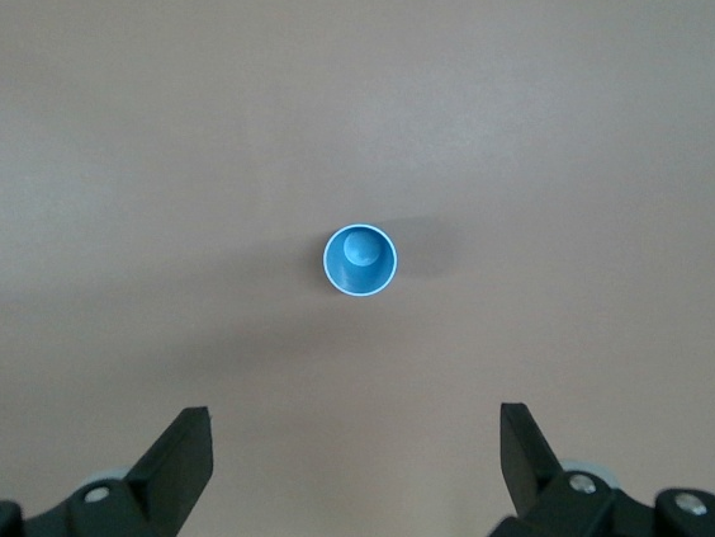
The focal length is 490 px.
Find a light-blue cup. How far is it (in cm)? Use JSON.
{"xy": [358, 254], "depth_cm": 62.4}
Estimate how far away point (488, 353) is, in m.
0.642
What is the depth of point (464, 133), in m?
0.611
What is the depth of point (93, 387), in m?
0.644
